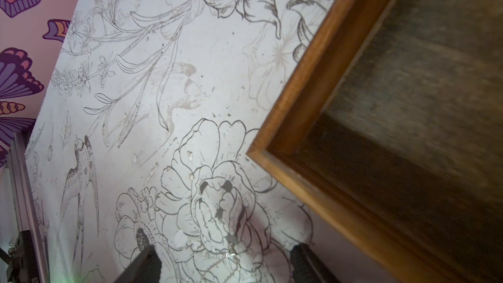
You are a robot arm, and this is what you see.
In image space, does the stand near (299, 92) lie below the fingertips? no
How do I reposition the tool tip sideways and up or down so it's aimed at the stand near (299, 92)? 2.6 cm right; 7.2 cm up
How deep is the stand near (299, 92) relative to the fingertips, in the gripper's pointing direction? 0.7 cm
